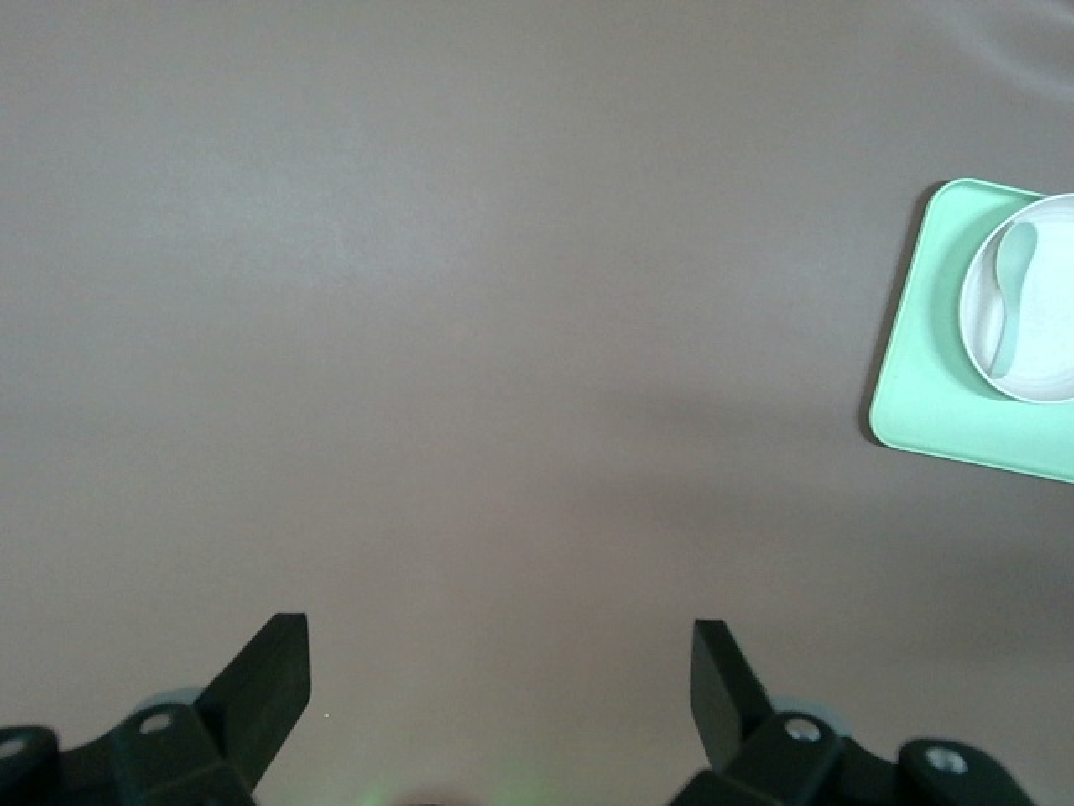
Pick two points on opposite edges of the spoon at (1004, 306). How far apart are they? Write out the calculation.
Real size: about 14.7 cm
Edges: (991, 375), (1022, 221)
Size in pixels = sqrt((1022 - 991)^2 + (375 - 221)^2) = 157 px
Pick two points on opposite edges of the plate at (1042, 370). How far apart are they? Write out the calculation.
Real size: about 17.8 cm
Edges: (1016, 214), (1016, 398)
Size in pixels = 398 - 214 = 184 px
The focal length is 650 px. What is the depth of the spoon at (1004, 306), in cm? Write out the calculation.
Distance = focal length * real size / size in pixels = 650 * 14.7 / 157 = 60.9 cm
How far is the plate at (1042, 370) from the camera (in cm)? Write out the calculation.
Distance = focal length * real size / size in pixels = 650 * 17.8 / 184 = 62.9 cm
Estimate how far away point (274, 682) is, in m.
0.132
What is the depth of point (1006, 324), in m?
0.631
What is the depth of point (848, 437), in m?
0.659
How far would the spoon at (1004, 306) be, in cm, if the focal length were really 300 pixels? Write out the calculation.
Distance = focal length * real size / size in pixels = 300 * 14.7 / 157 = 28.1 cm
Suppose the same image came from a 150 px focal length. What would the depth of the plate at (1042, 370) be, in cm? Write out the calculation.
Distance = focal length * real size / size in pixels = 150 * 17.8 / 184 = 14.5 cm
